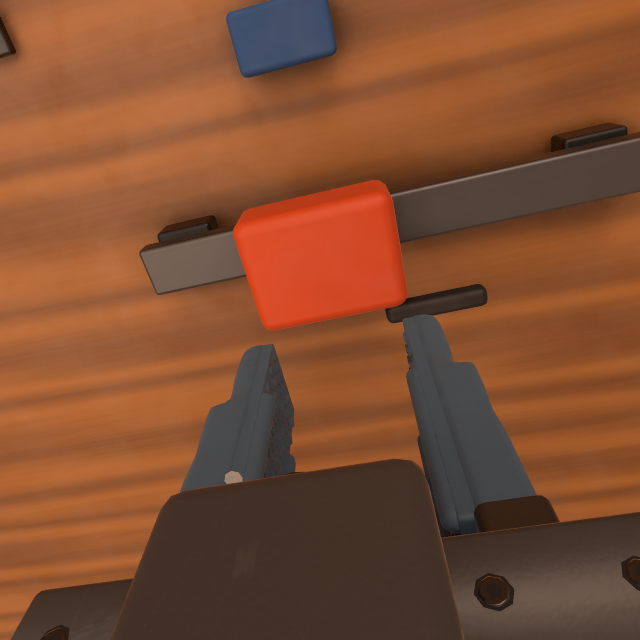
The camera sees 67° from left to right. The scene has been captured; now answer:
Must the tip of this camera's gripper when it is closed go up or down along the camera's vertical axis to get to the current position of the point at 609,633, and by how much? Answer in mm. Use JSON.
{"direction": "down", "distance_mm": 20}

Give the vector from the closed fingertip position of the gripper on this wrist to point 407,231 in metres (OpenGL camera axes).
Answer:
(0.050, 0.074, -0.162)

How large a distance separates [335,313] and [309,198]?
0.068 meters

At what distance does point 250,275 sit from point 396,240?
0.275 ft

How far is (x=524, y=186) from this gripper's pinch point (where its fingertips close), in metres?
0.216

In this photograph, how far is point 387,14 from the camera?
0.974 feet

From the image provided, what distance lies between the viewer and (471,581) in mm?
62

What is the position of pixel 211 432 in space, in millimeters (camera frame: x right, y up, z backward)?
(-27, -28, -118)

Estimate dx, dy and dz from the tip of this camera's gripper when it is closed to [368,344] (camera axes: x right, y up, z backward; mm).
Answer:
(33, -5, -250)

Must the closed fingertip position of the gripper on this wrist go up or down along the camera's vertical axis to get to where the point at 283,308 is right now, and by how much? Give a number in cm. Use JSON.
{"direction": "up", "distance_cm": 2.2}

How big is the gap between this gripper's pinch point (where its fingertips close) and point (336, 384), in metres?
0.273

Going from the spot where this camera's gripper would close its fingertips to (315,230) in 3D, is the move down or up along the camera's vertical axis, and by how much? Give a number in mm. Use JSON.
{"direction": "up", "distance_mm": 63}

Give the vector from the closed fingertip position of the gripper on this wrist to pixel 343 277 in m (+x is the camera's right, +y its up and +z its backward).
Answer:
(0.005, 0.039, -0.114)

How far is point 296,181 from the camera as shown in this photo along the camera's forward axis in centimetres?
34.5

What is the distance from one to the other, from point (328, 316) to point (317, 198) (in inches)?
2.67

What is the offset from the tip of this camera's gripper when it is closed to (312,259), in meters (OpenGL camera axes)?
(-0.012, 0.049, -0.109)

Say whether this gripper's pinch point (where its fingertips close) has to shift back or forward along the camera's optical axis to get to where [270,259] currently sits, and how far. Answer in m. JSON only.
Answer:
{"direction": "forward", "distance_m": 0.109}

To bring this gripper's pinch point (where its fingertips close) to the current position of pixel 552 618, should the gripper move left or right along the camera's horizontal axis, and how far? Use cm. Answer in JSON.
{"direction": "right", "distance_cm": 1.9}

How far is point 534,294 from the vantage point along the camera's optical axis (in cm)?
38.3

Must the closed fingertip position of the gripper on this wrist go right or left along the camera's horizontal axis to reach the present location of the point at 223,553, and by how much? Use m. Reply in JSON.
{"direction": "left", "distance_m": 0.018}
